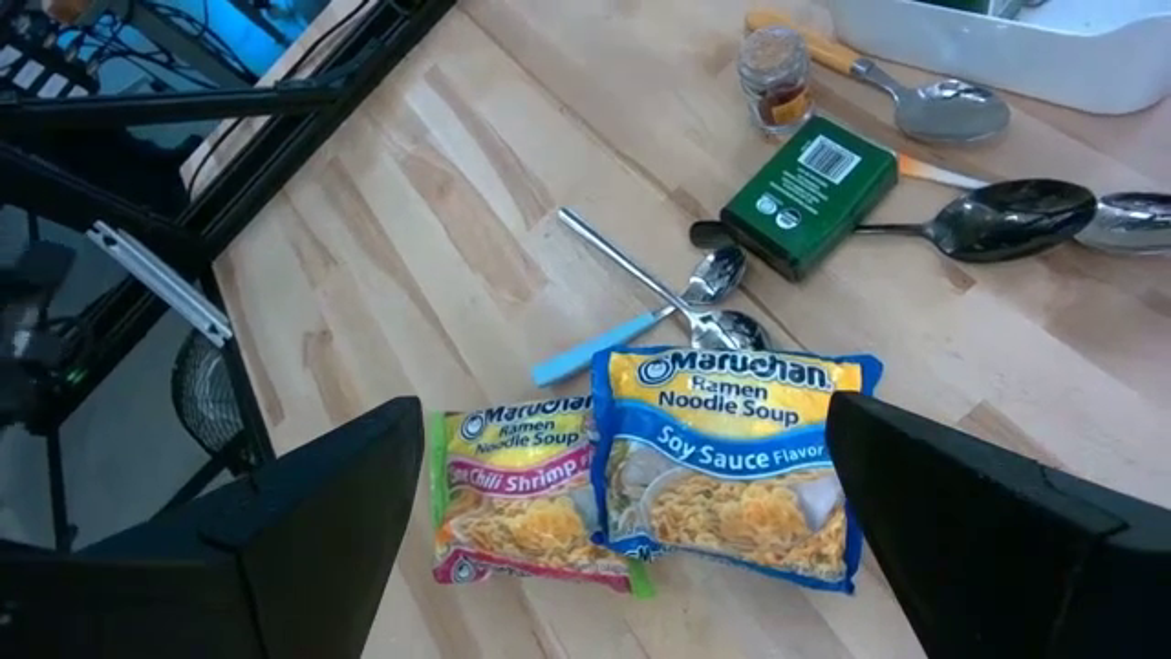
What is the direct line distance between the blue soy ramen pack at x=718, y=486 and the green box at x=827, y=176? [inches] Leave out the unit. 7.1
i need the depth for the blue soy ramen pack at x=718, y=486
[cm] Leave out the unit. 28.7
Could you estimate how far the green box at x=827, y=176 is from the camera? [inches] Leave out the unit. 13.0
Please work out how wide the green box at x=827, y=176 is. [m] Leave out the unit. 0.084
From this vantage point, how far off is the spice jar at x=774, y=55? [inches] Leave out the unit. 13.4
